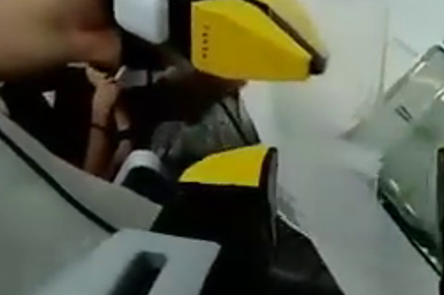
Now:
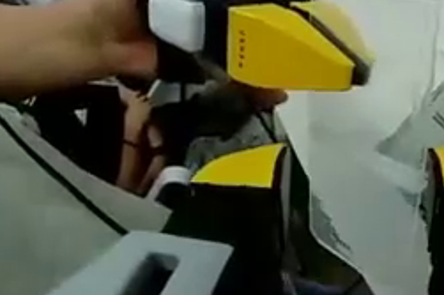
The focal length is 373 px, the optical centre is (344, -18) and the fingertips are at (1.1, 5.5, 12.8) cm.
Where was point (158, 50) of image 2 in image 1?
[122, 40]
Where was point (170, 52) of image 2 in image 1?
[135, 42]
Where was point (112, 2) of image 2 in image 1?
out of view
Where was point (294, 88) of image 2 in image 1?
[256, 79]
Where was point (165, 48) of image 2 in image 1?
[130, 39]
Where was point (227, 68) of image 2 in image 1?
[191, 58]
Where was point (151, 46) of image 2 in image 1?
[116, 36]
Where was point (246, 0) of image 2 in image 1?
out of view
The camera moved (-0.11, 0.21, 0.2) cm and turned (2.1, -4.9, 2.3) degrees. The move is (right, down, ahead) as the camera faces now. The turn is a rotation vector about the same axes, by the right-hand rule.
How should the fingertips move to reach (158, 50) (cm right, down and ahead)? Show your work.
Match in image 1: (122, 40)
Lens distortion: too large to triangulate
Depth by eye ≈ 21.9 cm
Right of the camera ≈ -12.2 cm
Down from the camera ≈ 4.5 cm
Offset = (right, down, depth) - fingertips = (-12.2, 4.5, 21.9) - (1.1, 5.5, 12.8) = (-13.3, -1.0, 9.1) cm
Between the fingers? no
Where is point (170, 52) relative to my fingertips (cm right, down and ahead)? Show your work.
Match in image 1: (135, 42)
Lens distortion: too large to triangulate
Depth by eye ≈ 21.5 cm
Right of the camera ≈ -11.0 cm
Down from the camera ≈ 4.4 cm
Offset = (right, down, depth) - fingertips = (-11.0, 4.4, 21.5) - (1.1, 5.5, 12.8) = (-12.1, -1.1, 8.7) cm
Between the fingers? no
